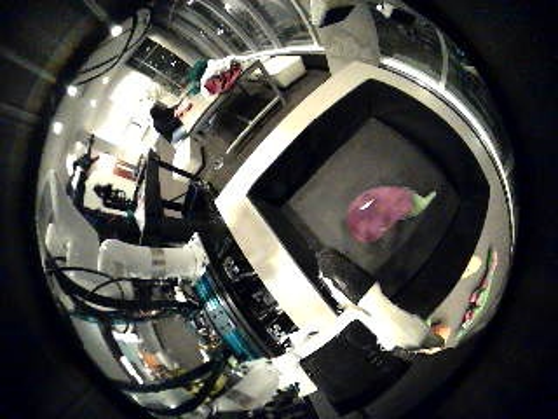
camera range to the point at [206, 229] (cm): 69.8
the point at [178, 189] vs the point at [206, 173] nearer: point at [206, 173]
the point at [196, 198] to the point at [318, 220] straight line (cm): 126.8
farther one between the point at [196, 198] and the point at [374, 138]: point at [196, 198]
